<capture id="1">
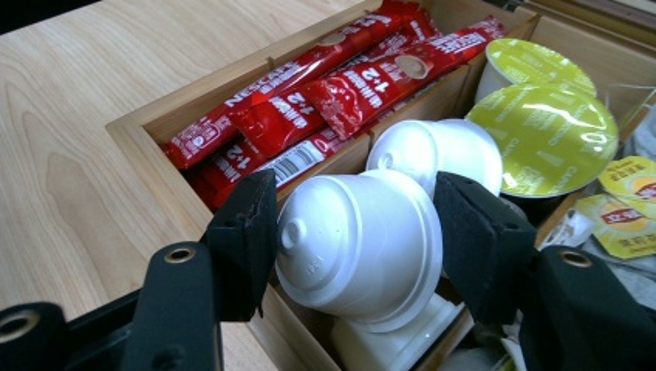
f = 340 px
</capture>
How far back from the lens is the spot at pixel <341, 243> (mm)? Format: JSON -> {"result_mm": 80}
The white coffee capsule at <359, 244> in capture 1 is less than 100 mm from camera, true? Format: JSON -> {"result": true}
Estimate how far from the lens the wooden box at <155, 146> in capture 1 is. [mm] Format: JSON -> {"result_mm": 134}
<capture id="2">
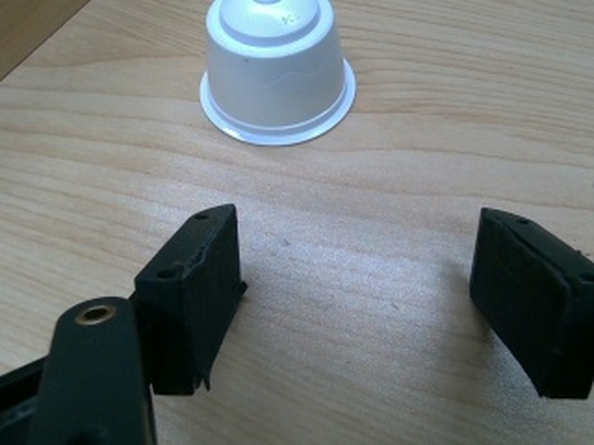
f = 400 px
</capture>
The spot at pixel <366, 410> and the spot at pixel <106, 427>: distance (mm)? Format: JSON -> {"result_mm": 65}
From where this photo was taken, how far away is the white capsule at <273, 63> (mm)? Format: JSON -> {"result_mm": 115}
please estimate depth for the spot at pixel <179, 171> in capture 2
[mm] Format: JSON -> {"result_mm": 129}
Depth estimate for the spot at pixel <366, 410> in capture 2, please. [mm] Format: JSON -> {"result_mm": 93}
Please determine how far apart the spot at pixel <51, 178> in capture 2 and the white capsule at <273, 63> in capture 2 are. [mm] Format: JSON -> {"result_mm": 78}
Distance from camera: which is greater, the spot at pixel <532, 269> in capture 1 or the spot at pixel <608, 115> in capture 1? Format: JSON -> {"result": "spot at pixel <608, 115> in capture 1"}
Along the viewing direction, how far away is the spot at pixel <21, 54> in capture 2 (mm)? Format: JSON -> {"result_mm": 154}
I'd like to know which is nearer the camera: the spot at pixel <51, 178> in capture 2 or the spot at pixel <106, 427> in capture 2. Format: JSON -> {"result": "spot at pixel <106, 427> in capture 2"}
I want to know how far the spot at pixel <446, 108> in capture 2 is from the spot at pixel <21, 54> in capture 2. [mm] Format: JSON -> {"result_mm": 156}
